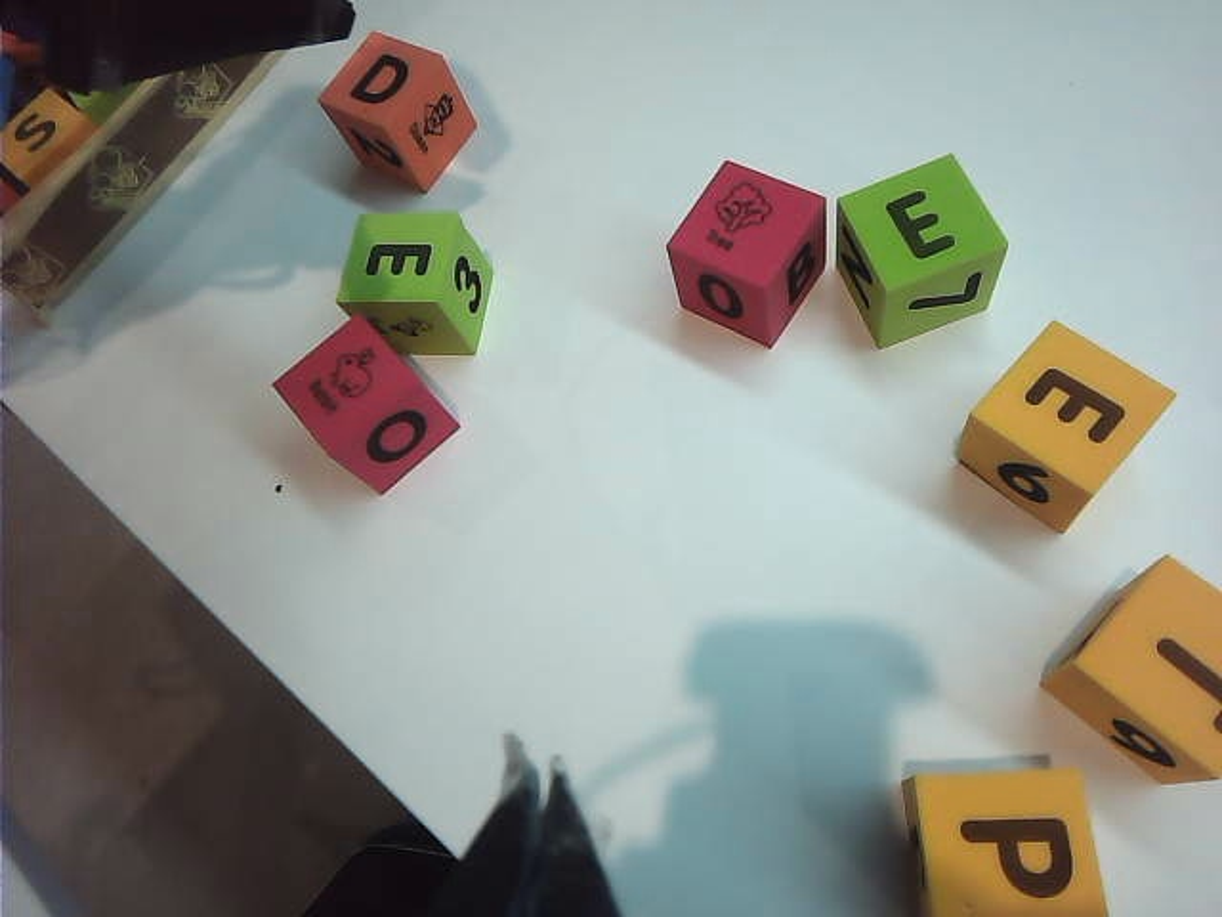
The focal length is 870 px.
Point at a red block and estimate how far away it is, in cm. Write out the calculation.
Pixel: (369, 402)
Edge pixels: (316, 348), (415, 464)
Apparent size = sqrt((415 - 316)^2 + (464 - 348)^2) = 153 px
True size ≈ 6.9 cm
Distance = focal length * true size / apparent size = 870 * 6.9 / 153 = 39.2 cm
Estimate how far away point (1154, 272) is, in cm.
38.1
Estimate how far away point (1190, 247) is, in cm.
38.2
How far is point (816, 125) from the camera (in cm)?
44.7
